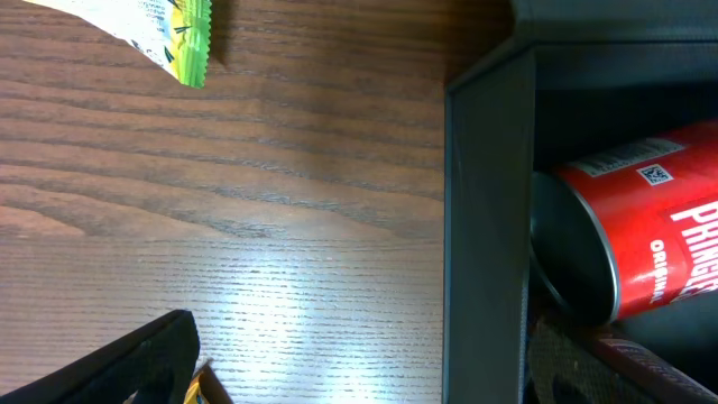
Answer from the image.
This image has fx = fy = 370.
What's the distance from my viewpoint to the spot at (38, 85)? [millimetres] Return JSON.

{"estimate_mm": 175}

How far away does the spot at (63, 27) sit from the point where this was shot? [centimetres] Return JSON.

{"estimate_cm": 17.2}

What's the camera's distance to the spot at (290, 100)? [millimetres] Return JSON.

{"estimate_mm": 180}

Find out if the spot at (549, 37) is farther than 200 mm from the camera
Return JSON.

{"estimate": false}

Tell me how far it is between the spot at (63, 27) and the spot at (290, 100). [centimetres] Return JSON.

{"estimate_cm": 11.2}

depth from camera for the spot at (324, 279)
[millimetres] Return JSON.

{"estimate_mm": 194}

